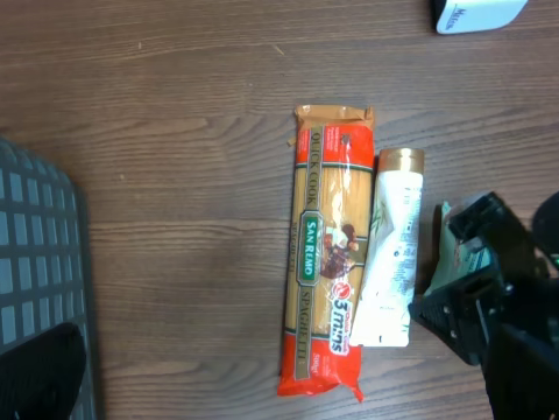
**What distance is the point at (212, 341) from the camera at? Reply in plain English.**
The point at (212, 341) sits about 43.5cm away.

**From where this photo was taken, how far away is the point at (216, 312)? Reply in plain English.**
Estimated at 43.7cm.

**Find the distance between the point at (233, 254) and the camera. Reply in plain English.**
The depth is 44.1cm.

